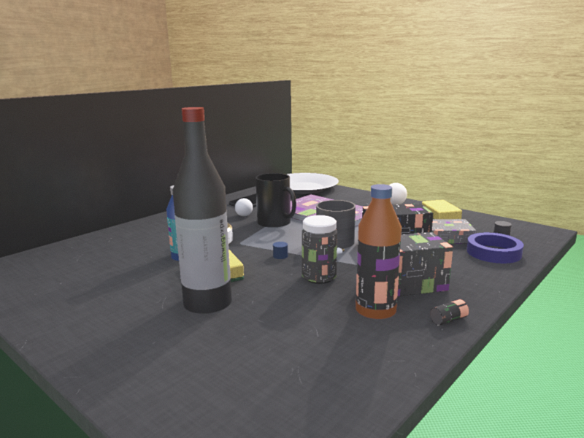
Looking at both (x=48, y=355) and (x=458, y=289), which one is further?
(x=458, y=289)

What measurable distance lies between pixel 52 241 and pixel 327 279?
61.4 centimetres

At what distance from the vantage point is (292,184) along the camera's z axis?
57.01 inches

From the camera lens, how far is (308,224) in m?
0.794

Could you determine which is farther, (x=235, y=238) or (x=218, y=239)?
(x=235, y=238)

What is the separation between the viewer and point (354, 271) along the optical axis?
868 mm

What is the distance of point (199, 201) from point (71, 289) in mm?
313

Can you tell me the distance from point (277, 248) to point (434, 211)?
0.411 meters

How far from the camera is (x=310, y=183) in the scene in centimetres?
145.3

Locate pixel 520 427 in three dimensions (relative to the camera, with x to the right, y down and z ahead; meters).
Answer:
(0.819, 0.746, 1.729)

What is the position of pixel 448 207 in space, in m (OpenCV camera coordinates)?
(0.363, -0.026, 1.120)

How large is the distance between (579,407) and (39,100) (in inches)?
80.19

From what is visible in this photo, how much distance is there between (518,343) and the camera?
2.230m

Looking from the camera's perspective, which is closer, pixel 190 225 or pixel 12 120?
pixel 190 225

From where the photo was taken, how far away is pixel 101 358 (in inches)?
24.66

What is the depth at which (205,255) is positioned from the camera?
70.2 centimetres

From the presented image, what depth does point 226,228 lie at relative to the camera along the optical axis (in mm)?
723
